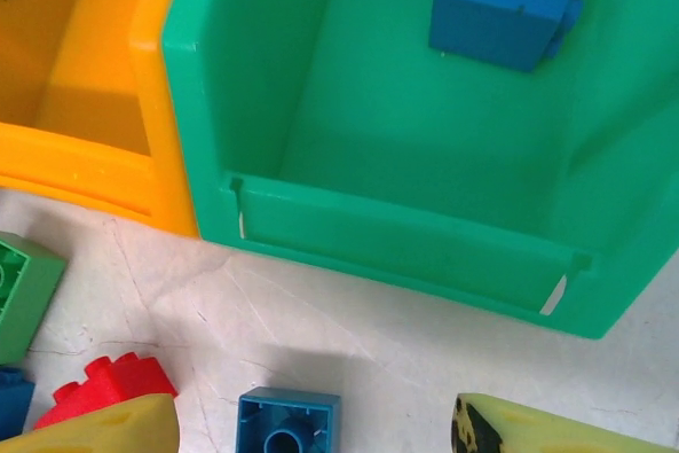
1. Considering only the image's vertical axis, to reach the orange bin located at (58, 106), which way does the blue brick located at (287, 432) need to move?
up
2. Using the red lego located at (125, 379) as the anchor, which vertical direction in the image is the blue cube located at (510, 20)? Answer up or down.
up
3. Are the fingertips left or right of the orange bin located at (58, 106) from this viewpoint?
right
